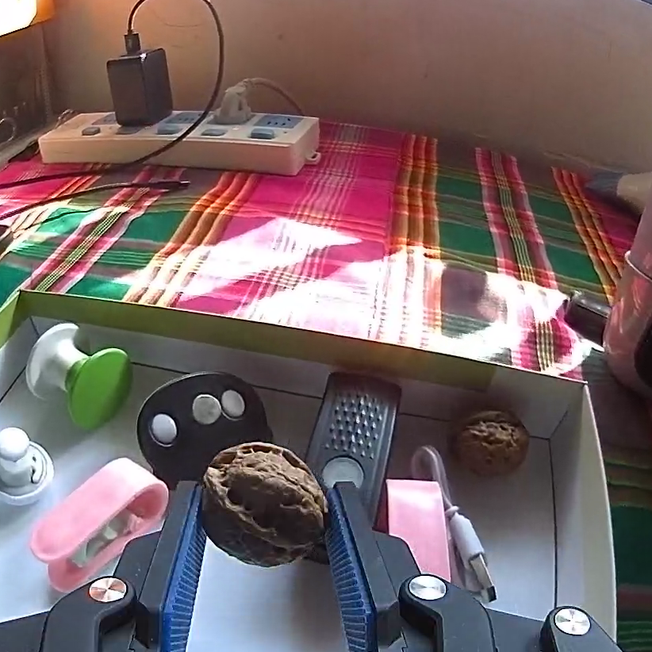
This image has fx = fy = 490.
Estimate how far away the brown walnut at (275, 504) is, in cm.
11.3
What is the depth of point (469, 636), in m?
0.07
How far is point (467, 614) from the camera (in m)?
0.07
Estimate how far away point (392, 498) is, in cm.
14.3
